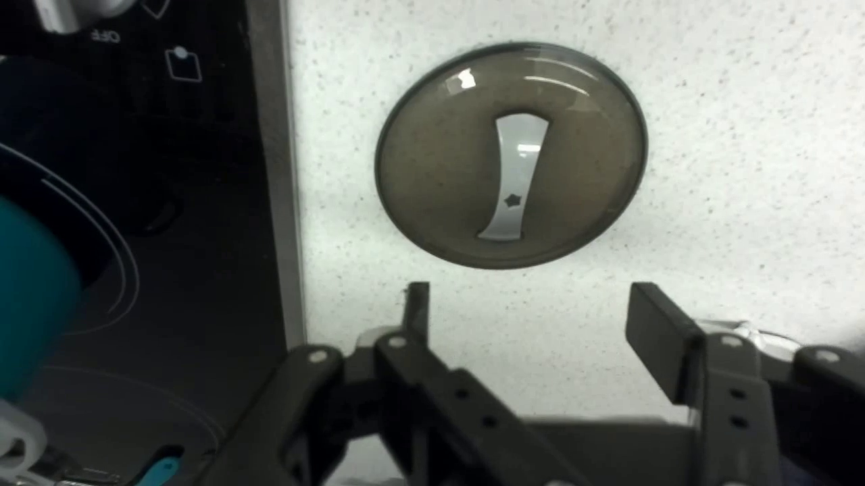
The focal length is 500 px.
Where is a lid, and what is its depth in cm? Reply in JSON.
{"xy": [447, 175], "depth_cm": 20.0}
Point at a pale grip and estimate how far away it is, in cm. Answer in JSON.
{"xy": [518, 158], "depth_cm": 18.8}
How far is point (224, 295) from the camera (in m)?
0.26
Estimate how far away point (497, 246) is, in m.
0.22
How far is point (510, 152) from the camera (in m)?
0.19
